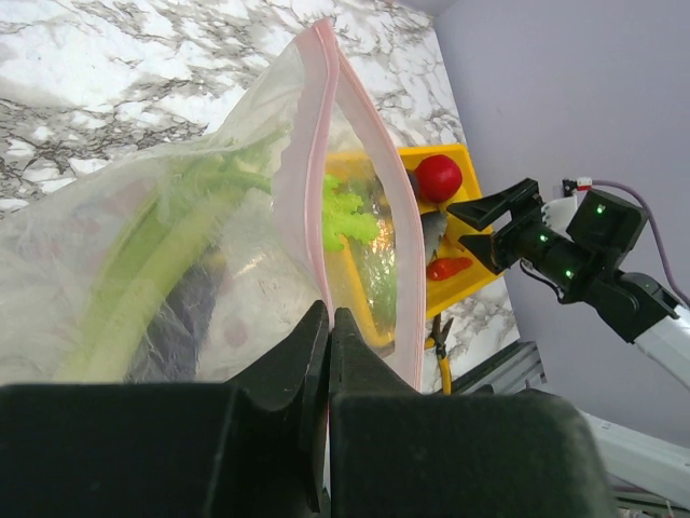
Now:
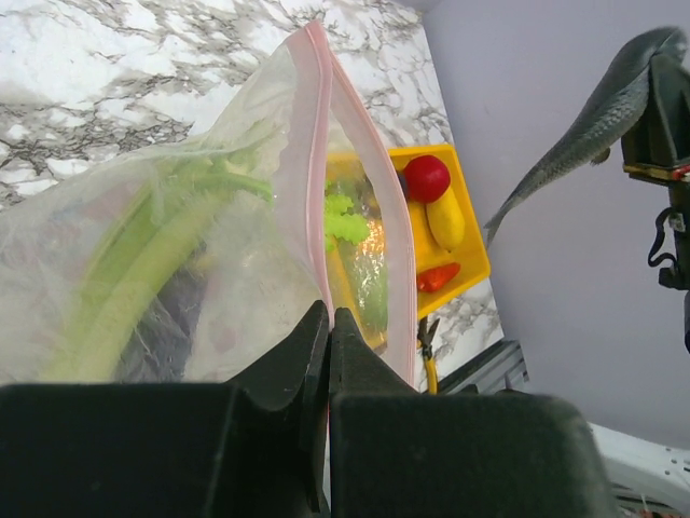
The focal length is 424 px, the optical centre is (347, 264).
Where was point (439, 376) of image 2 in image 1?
[453, 375]
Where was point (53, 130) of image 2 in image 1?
[75, 131]
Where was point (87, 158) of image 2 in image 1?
[107, 157]
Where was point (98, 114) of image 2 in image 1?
[118, 117]
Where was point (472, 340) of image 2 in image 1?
[487, 340]
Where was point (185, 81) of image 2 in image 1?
[201, 84]
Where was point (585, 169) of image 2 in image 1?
[602, 167]
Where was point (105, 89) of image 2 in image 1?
[124, 92]
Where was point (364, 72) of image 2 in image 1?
[376, 75]
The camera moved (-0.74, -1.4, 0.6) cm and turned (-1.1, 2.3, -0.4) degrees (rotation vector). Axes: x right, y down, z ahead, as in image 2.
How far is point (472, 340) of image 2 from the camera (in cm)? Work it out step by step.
Match in image 1: (487, 340)
Lens distortion: small
Without the rotation = (487, 340) rotated by (1.1, -2.3, 0.4) degrees = (467, 332)
Parallax in y = 332 - 340 = -8 px, too small to triangulate
Estimated depth: about 79.9 cm
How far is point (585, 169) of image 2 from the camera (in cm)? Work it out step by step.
Match in image 1: (602, 167)
Lens distortion: small
Without the rotation = (602, 167) rotated by (1.1, -2.3, 0.4) degrees = (581, 162)
Parallax in y = 162 - 169 = -7 px, too small to triangulate
Estimated depth: about 76.4 cm
